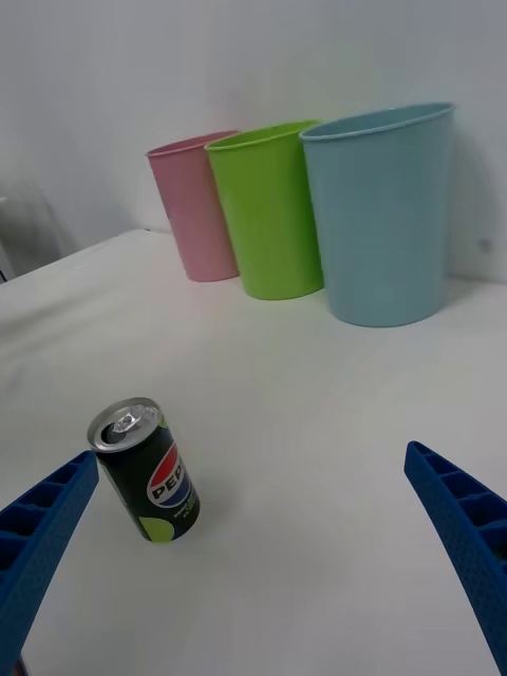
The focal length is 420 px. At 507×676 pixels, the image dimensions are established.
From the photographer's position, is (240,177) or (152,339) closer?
(240,177)

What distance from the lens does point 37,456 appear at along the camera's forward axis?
1.412 feet

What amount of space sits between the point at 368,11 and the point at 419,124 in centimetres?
21.9

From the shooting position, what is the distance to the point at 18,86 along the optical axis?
1270mm

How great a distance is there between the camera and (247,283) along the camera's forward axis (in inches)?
25.57

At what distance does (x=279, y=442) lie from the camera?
1.245 feet

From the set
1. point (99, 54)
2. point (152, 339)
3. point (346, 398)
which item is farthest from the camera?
point (99, 54)

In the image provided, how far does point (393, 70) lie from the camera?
499mm

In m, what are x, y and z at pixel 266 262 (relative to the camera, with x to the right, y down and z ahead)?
(0.025, -0.113, 0.600)

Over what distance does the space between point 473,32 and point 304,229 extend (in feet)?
0.894

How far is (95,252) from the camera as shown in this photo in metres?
1.065

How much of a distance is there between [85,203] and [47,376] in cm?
95.9

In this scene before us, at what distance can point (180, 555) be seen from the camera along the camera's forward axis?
0.302m

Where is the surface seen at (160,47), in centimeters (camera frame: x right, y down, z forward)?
(-16.5, -54.4, 75.9)

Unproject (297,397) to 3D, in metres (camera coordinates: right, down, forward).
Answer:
(0.049, 0.058, 0.428)

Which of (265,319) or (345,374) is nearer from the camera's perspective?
(345,374)

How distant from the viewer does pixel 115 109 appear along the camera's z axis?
37.79 inches

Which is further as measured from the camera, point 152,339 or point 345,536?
point 152,339

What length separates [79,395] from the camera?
513 mm

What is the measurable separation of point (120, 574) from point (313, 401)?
224 mm

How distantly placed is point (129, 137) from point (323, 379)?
0.832m

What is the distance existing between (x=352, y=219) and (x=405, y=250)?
6.7cm

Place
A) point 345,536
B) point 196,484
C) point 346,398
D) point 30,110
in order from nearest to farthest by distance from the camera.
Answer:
point 345,536 < point 196,484 < point 346,398 < point 30,110
